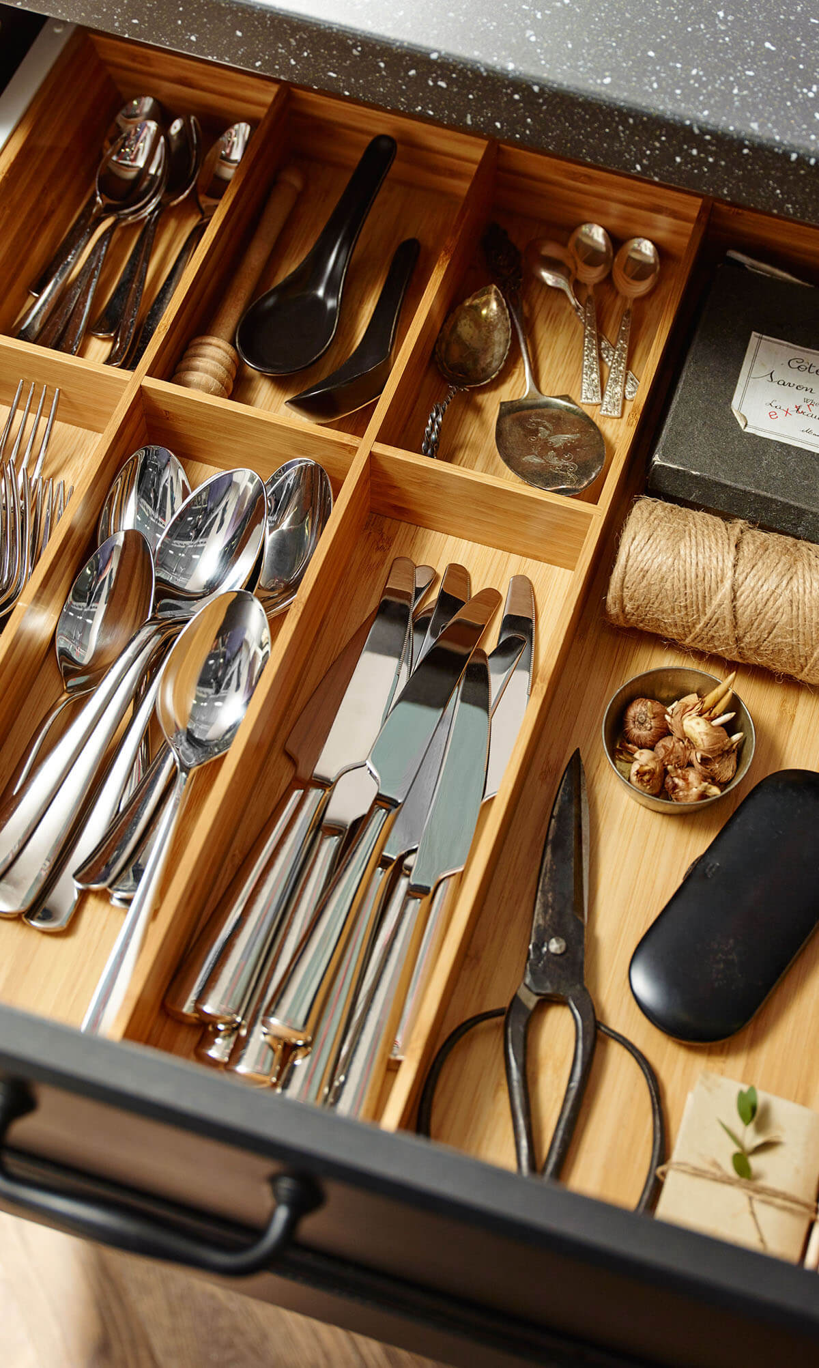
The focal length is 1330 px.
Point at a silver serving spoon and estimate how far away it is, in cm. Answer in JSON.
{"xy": [193, 741], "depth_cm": 54.6}
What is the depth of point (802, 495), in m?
0.589
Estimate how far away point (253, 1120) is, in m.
0.372
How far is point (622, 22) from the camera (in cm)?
47.4
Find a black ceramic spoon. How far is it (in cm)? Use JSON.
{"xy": [313, 282], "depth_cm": 64.8}
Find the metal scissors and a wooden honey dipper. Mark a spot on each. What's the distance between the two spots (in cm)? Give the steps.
Metal scissors: pixel (557, 988), depth ≈ 53.2 cm
Wooden honey dipper: pixel (218, 343), depth ≈ 62.1 cm
Offset in the image plane ≈ 31.9 cm
Depth offset = 62.1 − 53.2 = 8.9 cm
Straight-line distance = √(offset in the image plane² + depth offset²) = √(31.9² + 8.9²) = 33.1 cm
